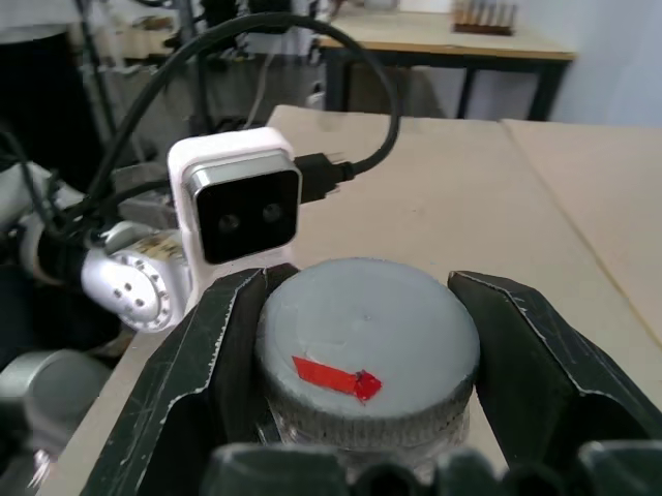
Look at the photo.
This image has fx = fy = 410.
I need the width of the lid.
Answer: Just about 4.2cm.
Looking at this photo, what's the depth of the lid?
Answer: Somewhere near 7.7cm.
